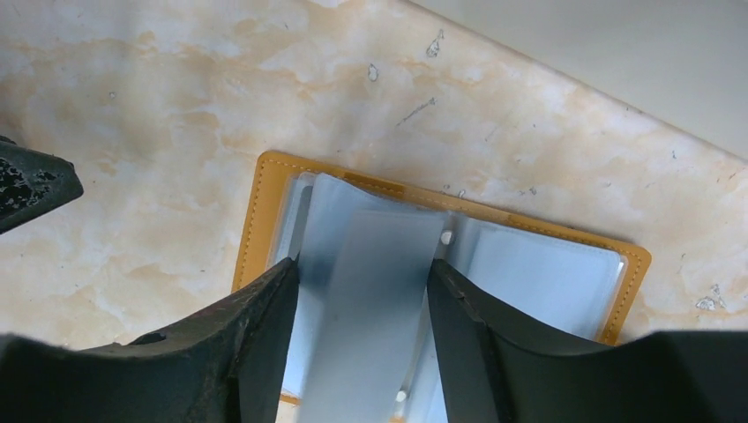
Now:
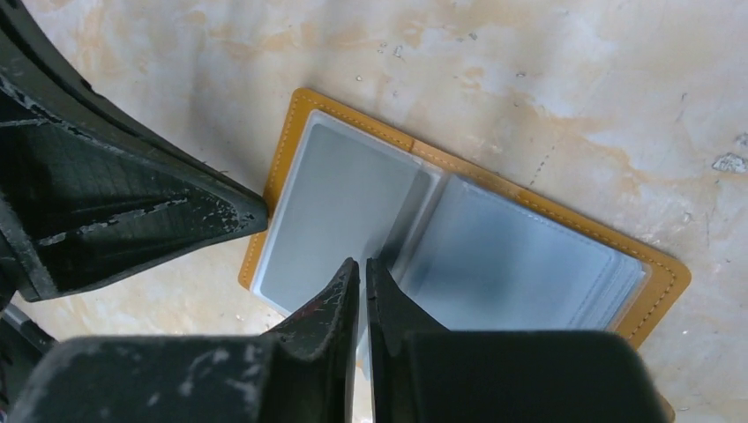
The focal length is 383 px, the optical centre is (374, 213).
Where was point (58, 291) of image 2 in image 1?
moved
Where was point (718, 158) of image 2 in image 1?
[700, 300]
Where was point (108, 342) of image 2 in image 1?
on the gripper
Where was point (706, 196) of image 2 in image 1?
[690, 325]
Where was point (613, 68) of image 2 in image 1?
[640, 231]
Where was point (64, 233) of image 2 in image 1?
out of view
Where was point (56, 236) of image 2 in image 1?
out of view
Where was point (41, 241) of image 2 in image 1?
out of view
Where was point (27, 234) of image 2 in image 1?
out of view
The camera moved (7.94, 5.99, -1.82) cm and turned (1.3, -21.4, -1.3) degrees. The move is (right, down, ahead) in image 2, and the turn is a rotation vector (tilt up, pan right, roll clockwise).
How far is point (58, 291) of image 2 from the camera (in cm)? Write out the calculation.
Match in image 1: it moved, so can't triangulate
Depth: about 13.2 cm
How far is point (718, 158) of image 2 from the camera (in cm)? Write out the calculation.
Match in image 1: (700, 300)
Lens distortion: small
Without the rotation = (700, 300) rotated by (-1.3, 21.4, 1.3) degrees = (1090, 380)
Disparity in x = 1090 - 718 = 372 px
Pixels from centre = 1090 - 374 = 716 px
Depth = (focal length * move right - pixels from centre * move ahead) / disparity = (383 * 7.94 - 716 * (-1.82)) / 372 = (3041.02 - (-1303.12)) / 372 = 4344.14 / 372 = 11.7 cm
